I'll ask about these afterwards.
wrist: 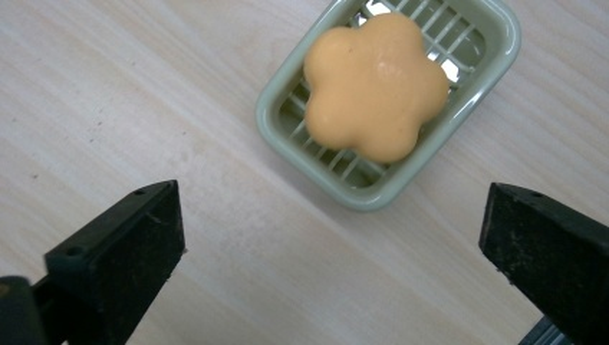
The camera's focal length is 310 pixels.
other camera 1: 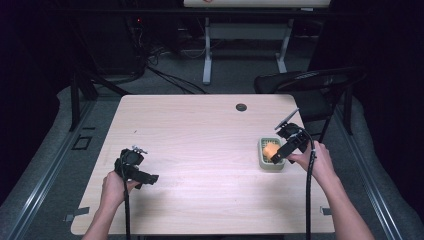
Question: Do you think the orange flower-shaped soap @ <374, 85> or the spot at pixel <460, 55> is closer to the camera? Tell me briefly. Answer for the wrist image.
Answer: The orange flower-shaped soap @ <374, 85> is closer to the camera.

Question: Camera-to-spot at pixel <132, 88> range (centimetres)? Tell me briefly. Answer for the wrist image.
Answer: That's 19.2 centimeters.

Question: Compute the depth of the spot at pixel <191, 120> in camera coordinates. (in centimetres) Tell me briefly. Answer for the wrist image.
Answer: Maybe 19.1 centimeters.

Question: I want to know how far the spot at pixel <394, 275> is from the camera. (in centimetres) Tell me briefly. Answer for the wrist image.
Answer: 19.0 centimeters or so.

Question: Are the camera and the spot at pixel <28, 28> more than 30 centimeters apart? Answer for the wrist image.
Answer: nope

